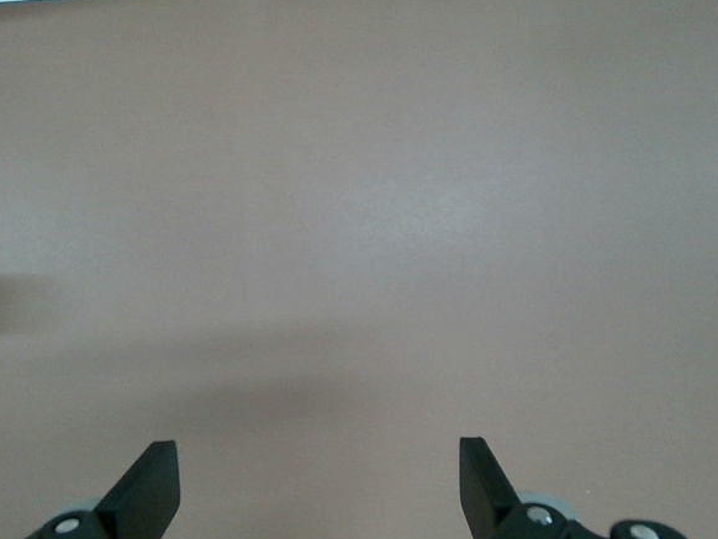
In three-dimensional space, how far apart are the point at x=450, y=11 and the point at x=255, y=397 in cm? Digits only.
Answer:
56.4
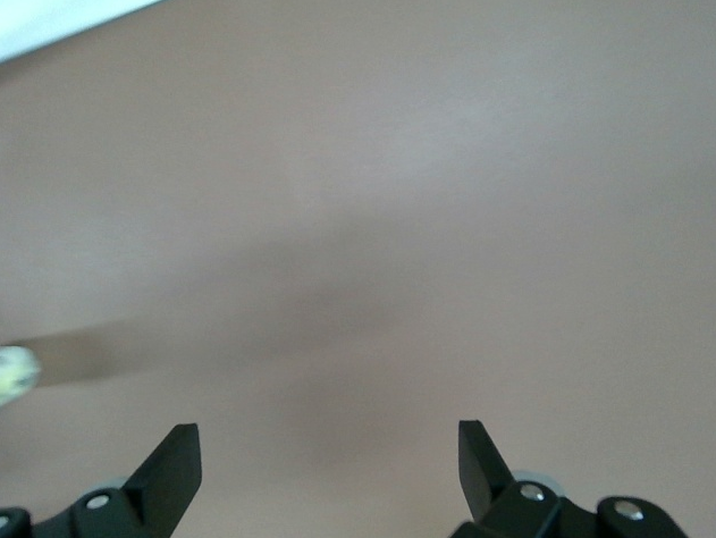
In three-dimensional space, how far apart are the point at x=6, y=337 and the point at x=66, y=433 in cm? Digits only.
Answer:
16.4
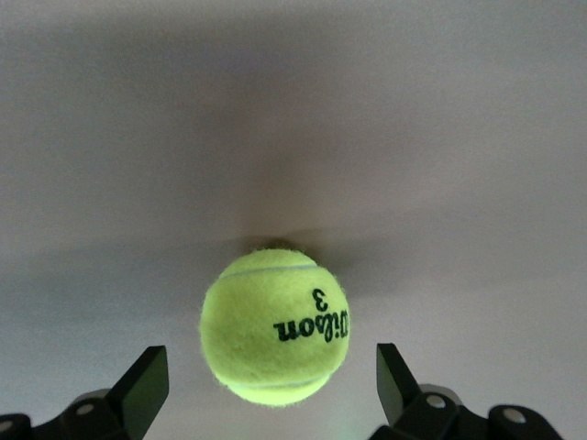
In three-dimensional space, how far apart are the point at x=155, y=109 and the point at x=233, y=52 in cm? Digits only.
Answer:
3.9
